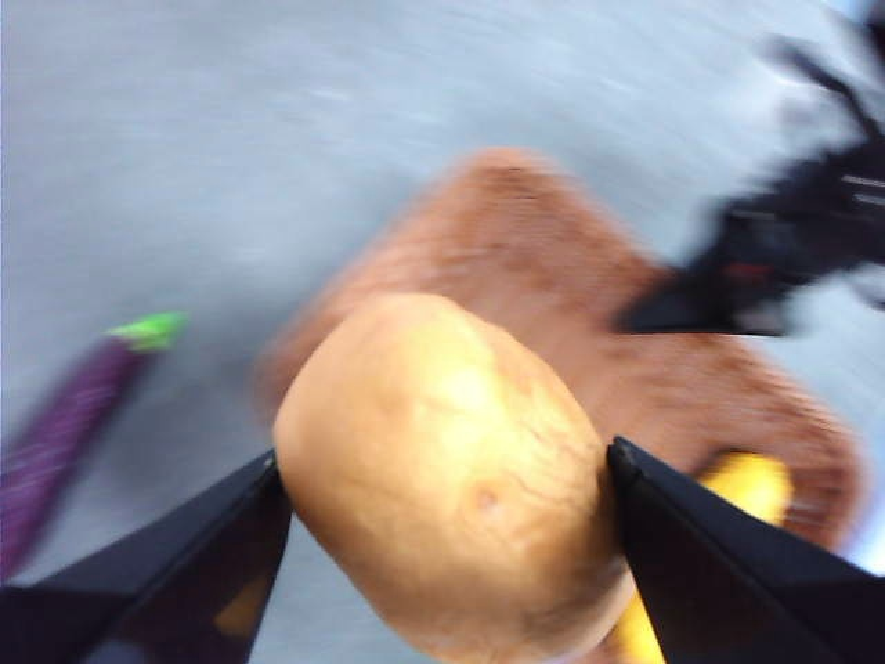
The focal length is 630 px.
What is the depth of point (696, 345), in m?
0.39
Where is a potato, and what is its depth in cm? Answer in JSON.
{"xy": [440, 459], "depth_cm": 9.6}
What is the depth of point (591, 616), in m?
0.11
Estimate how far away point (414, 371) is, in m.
0.10
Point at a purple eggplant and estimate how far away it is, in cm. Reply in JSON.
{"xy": [42, 459], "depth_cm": 33.2}
